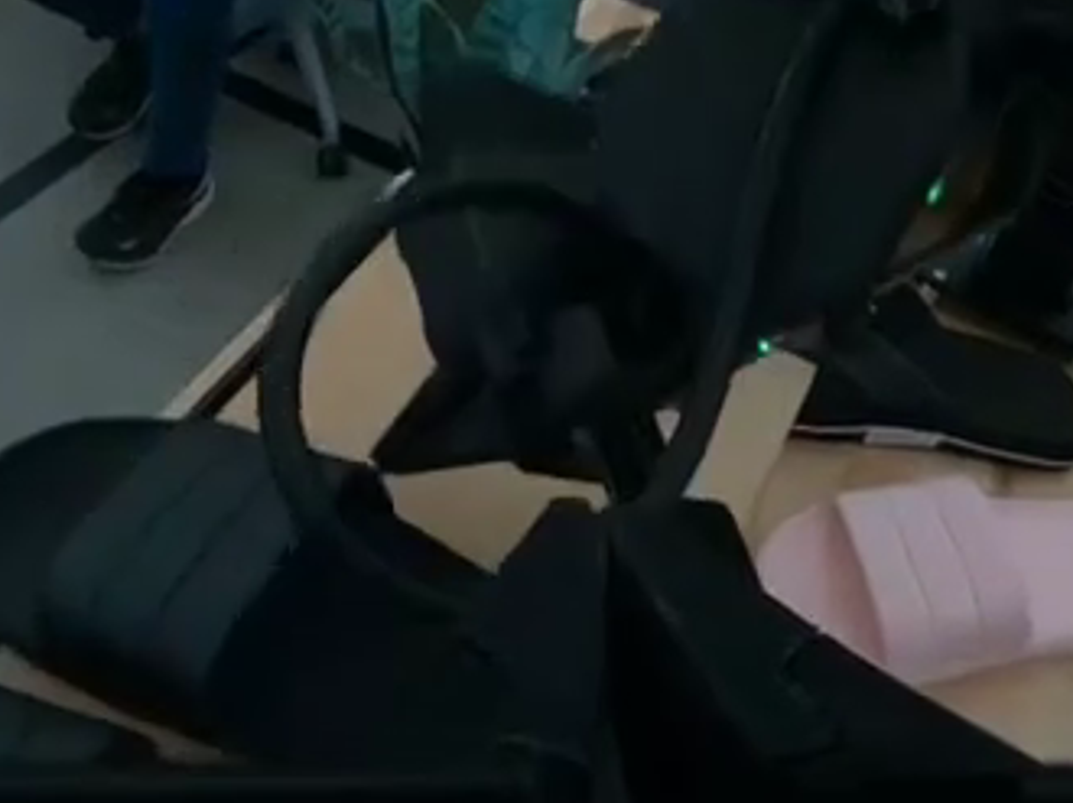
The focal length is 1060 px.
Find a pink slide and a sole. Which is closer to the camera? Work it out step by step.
Pink slide: at (957, 580), depth ≈ 50.6 cm
Sole: at (882, 437), depth ≈ 61.9 cm
Compare the depths: 50.6 < 61.9
Closer: pink slide
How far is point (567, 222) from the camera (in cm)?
24.0
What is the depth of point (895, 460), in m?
0.63
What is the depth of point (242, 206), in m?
1.84
